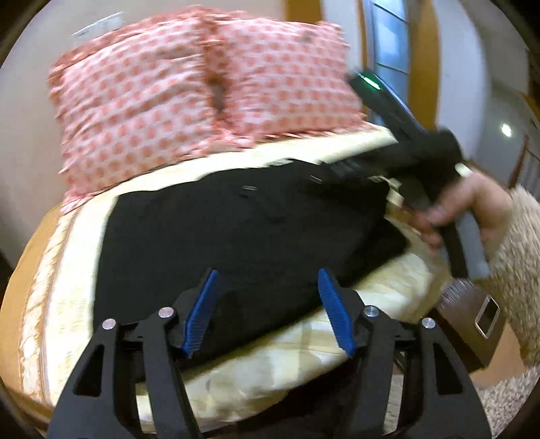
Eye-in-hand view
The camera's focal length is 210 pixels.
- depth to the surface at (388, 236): 194 mm.
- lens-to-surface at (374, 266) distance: 179 mm.
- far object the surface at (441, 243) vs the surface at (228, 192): The surface at (228, 192).
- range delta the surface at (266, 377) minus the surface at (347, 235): -68 mm.
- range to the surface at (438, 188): 121 mm.
